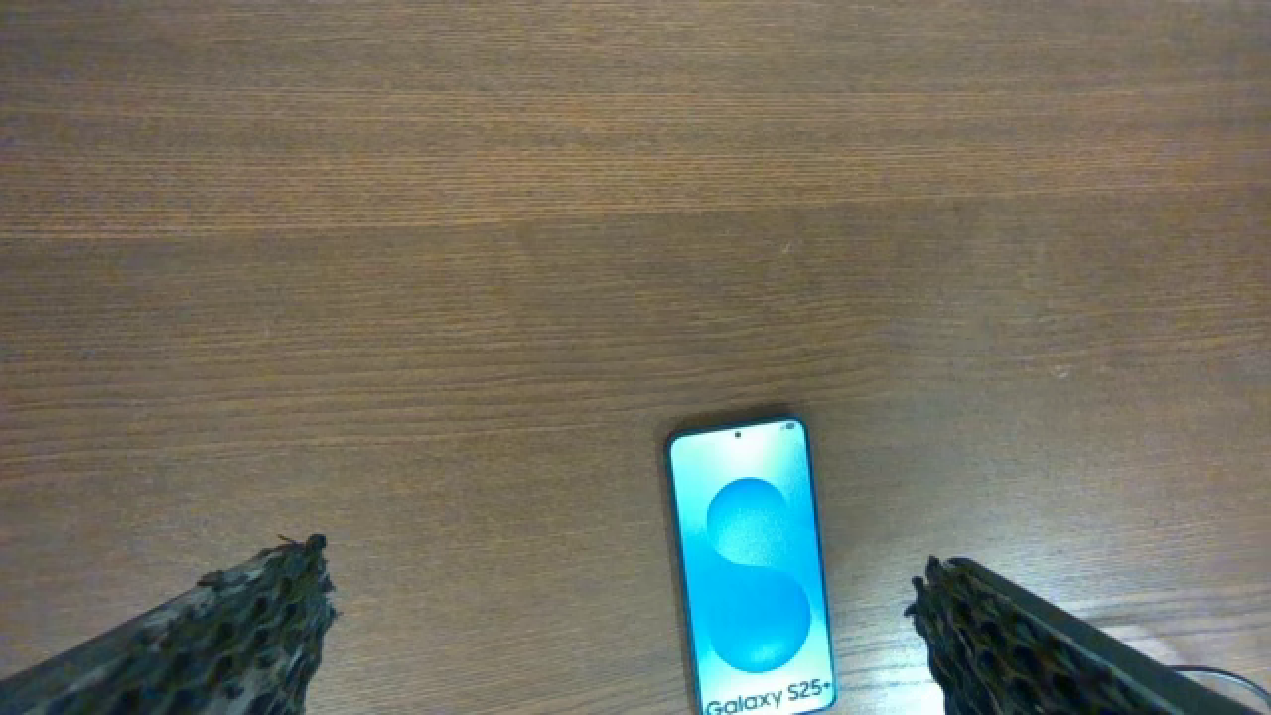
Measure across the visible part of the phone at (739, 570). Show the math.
True size ≈ 7.3 cm
Edges: (683, 578), (821, 561)
Apparent size = √((821 − 683)² + (578 − 561)²) = 139 px
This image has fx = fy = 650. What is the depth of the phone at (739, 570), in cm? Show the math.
Depth = focal length × true size / apparent size = 650 × 7.3 / 139 = 34.1 cm
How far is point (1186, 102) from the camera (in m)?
0.39
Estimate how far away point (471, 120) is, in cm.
31.4
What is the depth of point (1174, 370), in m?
0.39
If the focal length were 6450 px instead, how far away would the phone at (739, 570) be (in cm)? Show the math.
Depth = focal length × true size / apparent size = 6450 × 7.3 / 139 = 338.7 cm
